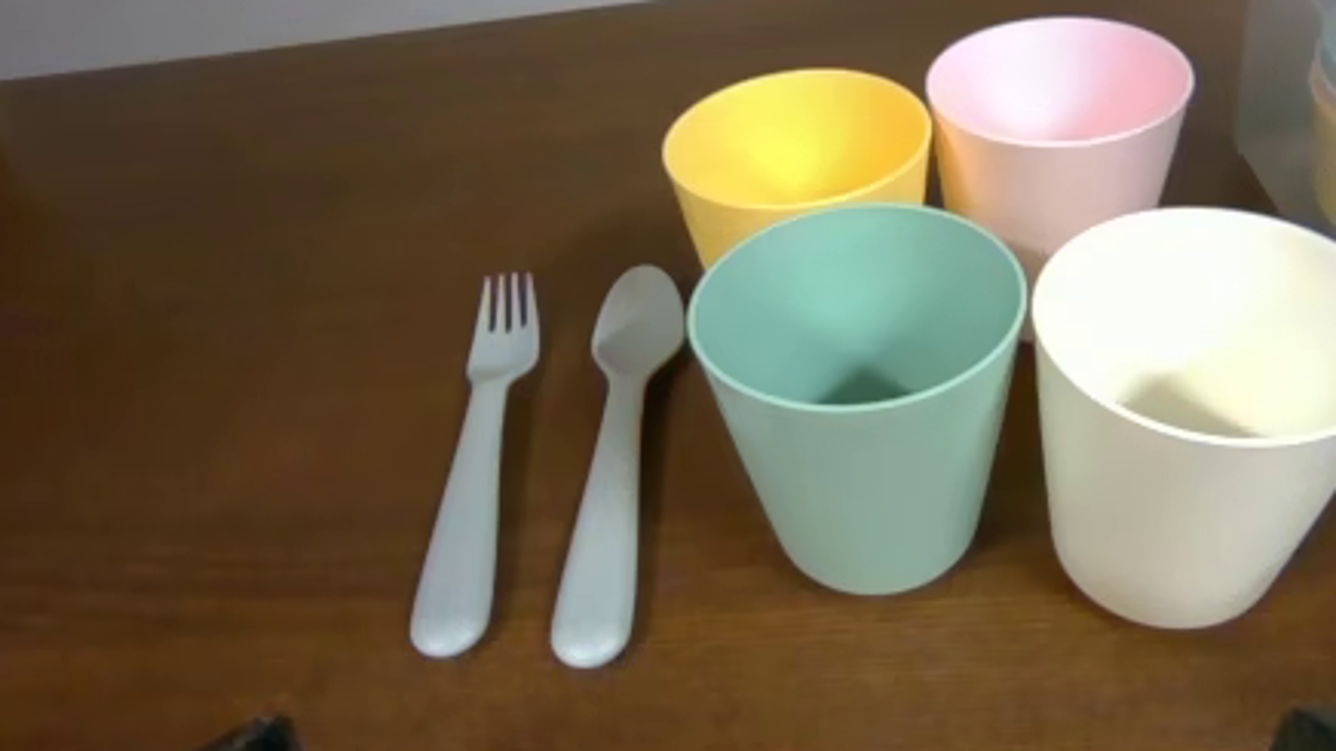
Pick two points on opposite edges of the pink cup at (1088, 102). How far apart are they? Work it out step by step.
Real size ~ 7.9 cm
Edge pixels: (945, 190), (1175, 50)
Size in the image = sqrt((1175 - 945)**2 + (190 - 50)**2) = 269 px
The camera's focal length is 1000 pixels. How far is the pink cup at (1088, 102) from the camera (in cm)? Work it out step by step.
Distance = focal length * real size / size in the image = 1000 * 7.9 / 269 = 29.4 cm
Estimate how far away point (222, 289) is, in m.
0.42
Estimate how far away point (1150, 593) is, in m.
0.24
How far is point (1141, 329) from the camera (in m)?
0.26
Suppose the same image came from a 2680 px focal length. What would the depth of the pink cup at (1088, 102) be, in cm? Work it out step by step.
Distance = focal length * real size / size in the image = 2680 * 7.9 / 269 = 78.7 cm
